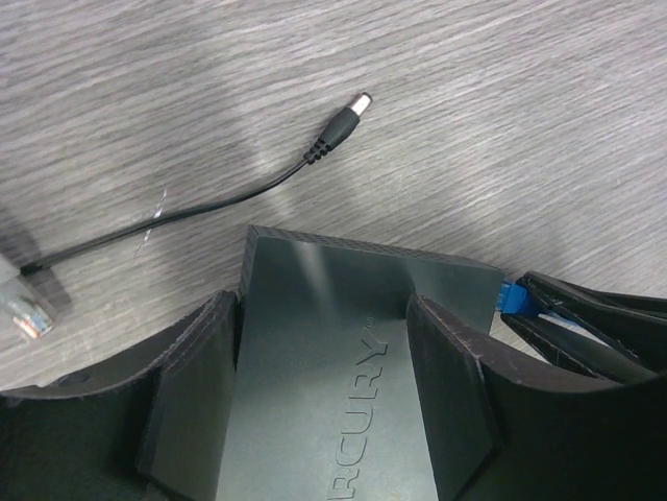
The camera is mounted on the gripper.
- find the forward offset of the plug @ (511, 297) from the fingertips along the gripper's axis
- approximately 1.5 centimeters
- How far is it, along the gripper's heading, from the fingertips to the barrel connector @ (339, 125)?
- approximately 4.9 centimeters
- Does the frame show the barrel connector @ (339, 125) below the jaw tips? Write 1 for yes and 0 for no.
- 0
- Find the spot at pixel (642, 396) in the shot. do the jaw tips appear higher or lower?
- higher
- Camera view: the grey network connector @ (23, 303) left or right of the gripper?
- left
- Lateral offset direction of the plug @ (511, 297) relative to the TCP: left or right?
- right
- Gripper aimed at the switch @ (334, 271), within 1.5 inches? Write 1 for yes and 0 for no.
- 1
